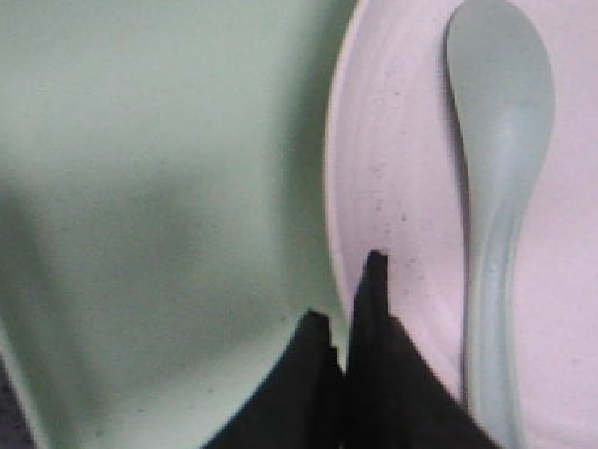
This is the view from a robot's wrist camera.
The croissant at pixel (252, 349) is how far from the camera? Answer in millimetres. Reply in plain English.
This image doesn't seem to have a croissant in it.
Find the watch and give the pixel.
There isn't a watch in this view.
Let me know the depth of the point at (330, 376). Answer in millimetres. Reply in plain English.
About 110 millimetres.
